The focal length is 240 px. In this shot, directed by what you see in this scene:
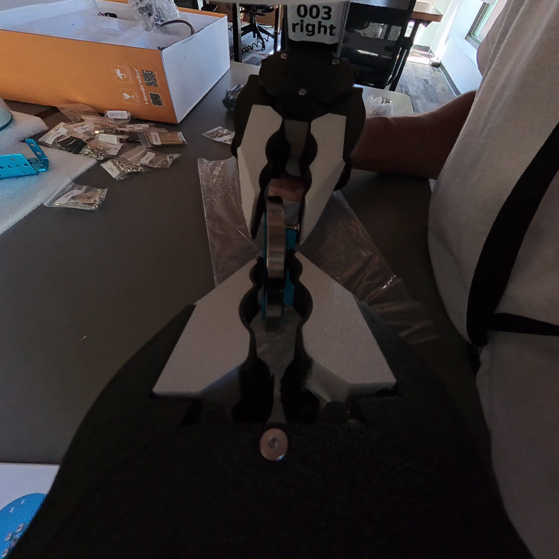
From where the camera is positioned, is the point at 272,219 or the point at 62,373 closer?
the point at 272,219

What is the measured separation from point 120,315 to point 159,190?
0.165 metres

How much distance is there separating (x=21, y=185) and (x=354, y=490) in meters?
0.395

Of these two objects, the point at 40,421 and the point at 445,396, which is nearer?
the point at 445,396

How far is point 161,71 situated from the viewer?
1.055 feet

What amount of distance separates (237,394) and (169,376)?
20mm

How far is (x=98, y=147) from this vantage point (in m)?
0.313

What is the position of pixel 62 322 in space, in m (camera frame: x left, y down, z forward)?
(0.167, 0.033, 0.182)

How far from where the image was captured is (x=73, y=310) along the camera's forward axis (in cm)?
18.9

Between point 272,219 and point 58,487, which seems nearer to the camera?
point 58,487

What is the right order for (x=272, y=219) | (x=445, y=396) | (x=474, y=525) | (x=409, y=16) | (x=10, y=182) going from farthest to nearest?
1. (x=409, y=16)
2. (x=10, y=182)
3. (x=272, y=219)
4. (x=445, y=396)
5. (x=474, y=525)

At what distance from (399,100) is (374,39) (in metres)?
1.783

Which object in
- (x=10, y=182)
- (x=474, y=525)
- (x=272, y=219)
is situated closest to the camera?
(x=474, y=525)

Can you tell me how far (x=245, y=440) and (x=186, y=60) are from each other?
51.4 cm

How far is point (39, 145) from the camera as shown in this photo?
30.7 centimetres

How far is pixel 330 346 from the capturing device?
7.7 cm

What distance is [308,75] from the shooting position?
17.9 cm

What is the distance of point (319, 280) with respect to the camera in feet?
0.356

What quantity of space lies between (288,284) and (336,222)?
164 millimetres

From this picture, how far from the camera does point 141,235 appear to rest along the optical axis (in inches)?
9.45

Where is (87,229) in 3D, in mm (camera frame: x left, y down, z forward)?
(193, -50, 238)

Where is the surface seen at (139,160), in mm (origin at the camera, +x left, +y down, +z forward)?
(182, -155, 310)

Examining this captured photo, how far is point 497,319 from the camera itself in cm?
16.7
